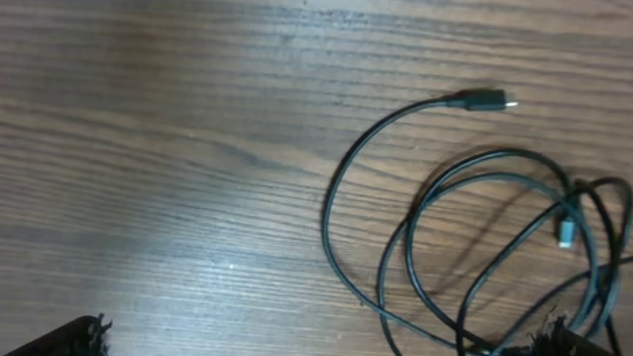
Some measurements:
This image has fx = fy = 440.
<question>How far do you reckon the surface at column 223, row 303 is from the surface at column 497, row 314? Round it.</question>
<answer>21 centimeters.</answer>
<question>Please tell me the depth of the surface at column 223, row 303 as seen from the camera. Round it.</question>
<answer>29 centimeters.</answer>
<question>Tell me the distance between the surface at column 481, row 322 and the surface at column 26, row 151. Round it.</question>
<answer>33 centimeters.</answer>
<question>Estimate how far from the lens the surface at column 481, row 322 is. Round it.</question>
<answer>34 centimeters.</answer>
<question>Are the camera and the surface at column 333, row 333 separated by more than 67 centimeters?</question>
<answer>No.</answer>
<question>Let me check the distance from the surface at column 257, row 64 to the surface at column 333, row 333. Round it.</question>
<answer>19 centimeters.</answer>
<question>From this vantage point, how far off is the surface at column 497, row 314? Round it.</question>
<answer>34 centimeters.</answer>
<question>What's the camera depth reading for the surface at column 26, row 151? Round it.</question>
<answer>24 centimeters.</answer>
